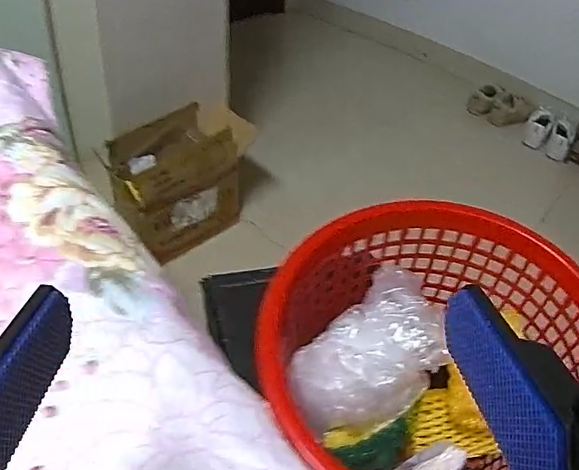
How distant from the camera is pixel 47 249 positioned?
0.788 ft

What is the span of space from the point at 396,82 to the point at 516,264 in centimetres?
162.8

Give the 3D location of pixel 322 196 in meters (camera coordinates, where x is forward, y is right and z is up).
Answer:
(1.330, 0.085, 0.101)

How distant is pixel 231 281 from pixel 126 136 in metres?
0.683

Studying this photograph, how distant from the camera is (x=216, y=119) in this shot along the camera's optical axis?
115.8 cm

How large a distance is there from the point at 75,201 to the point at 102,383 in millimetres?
126

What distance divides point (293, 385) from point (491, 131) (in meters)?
1.551

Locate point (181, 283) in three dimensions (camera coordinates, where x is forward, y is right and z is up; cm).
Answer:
(109.3, -23.3, -10.9)

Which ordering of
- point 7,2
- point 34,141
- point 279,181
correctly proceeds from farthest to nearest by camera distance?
point 279,181 → point 7,2 → point 34,141

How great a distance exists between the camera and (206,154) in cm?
105.8

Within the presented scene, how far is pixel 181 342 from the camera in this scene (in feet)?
0.713

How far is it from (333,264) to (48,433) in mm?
185

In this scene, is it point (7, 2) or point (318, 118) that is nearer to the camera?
point (7, 2)

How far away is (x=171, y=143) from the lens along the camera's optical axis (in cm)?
103.4

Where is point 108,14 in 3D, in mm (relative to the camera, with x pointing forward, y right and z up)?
(857, -342, 411)

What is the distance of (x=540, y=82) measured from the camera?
1677 millimetres

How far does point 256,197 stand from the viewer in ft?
4.290

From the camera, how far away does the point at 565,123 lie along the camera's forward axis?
1.504 m

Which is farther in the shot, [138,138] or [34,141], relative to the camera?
[138,138]

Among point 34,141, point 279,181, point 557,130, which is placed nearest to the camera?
point 34,141

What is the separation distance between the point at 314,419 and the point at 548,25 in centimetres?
175.2

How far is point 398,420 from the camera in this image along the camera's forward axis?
27.3cm
